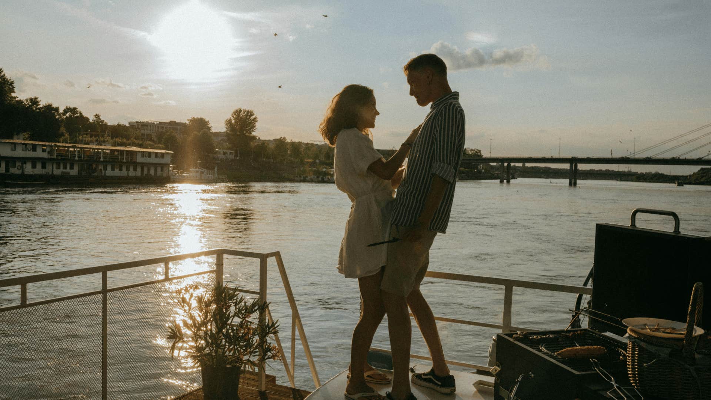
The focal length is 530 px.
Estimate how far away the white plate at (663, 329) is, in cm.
156.5
